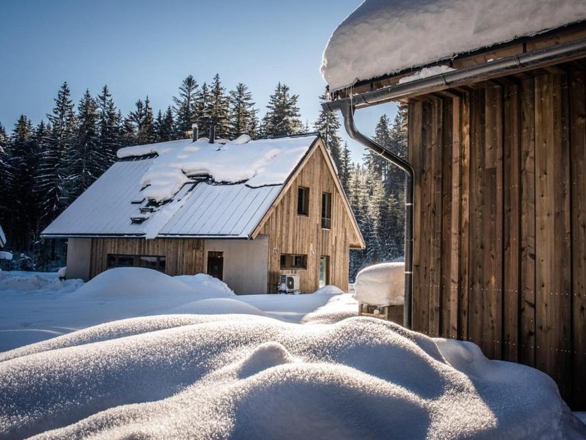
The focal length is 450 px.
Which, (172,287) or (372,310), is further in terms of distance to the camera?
(172,287)

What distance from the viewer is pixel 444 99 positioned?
5397 millimetres

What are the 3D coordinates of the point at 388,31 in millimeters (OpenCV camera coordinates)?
(1060, -2097, 4967)

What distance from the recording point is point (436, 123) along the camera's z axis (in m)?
5.44

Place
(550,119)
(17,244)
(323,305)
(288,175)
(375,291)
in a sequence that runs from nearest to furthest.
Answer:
(550,119) → (375,291) → (323,305) → (288,175) → (17,244)

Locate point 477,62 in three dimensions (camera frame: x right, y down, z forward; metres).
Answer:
(1.81, -1.55, 4.38)

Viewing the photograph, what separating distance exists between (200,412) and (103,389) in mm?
674

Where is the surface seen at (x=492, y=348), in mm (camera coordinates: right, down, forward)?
(2111, 1357, 4728)

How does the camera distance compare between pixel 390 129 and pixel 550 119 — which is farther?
pixel 390 129

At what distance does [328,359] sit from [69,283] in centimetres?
1726

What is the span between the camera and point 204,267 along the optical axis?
1766 centimetres

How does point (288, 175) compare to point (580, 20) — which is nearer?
point (580, 20)

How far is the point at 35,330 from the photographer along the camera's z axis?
5.40 meters

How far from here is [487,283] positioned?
15.8ft

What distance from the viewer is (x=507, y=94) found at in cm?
479

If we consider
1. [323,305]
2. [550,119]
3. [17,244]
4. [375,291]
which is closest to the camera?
[550,119]

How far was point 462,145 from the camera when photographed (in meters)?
5.15

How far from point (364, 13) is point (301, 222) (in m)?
13.8

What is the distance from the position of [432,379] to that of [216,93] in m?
45.8

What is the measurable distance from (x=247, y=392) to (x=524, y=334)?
3.48m

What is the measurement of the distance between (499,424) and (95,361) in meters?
2.26

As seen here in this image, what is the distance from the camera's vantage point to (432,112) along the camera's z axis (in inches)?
217

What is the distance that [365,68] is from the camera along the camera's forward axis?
5229 millimetres
